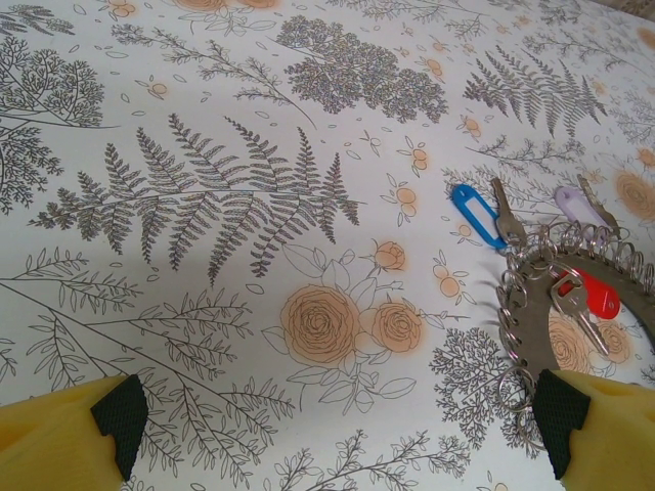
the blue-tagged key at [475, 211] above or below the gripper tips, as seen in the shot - above
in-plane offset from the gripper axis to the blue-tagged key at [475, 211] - 9.1 centimetres to the right and 2.0 centimetres down
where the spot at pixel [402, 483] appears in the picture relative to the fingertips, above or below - below
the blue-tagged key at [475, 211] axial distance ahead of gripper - 17.2 centimetres
